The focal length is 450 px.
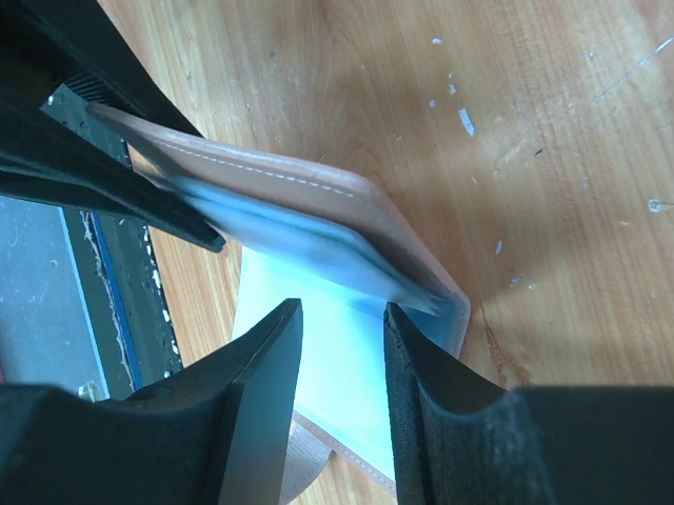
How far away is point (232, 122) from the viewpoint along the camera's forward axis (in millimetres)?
207

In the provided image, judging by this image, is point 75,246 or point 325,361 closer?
point 325,361

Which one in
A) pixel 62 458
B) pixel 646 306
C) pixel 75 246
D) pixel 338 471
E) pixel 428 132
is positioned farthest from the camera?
pixel 75 246

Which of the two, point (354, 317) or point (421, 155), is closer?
point (421, 155)

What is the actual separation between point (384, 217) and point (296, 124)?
0.104 m

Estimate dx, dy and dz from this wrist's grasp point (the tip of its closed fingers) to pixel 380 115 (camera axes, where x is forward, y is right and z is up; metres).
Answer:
(0.003, 0.014, 0.065)

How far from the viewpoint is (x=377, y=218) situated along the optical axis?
0.295 feet

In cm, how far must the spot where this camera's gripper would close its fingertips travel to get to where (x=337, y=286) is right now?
2.1

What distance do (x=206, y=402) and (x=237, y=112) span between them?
0.163 metres

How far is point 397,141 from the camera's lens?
149 mm

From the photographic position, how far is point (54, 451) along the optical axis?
0.118 ft

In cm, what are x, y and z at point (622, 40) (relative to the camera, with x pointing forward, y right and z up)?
(10.3, 6.7, 5.0)

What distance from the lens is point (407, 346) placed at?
0.325 ft

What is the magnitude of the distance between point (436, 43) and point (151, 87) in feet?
0.269

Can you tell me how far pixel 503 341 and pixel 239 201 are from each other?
0.285 ft

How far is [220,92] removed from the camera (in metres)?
0.209

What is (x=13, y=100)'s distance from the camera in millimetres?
102

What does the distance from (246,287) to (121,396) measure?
0.192 m

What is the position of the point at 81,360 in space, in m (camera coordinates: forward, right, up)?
(0.388, -0.214, -0.090)

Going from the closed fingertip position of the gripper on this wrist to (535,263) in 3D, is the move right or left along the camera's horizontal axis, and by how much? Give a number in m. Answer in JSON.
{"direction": "right", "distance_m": 0.055}

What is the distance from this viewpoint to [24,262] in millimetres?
455

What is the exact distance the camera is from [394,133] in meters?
0.150

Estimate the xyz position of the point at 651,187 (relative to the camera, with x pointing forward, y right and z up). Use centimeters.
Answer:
(10.3, 7.5, 1.5)

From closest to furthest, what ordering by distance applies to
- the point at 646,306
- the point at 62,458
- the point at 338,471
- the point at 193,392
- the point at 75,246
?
the point at 62,458
the point at 193,392
the point at 646,306
the point at 338,471
the point at 75,246

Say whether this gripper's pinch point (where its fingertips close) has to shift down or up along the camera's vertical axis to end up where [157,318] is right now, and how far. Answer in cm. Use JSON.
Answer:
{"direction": "down", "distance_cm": 2.2}

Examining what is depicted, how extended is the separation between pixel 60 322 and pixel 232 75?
320 mm

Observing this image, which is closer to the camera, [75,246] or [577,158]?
[577,158]
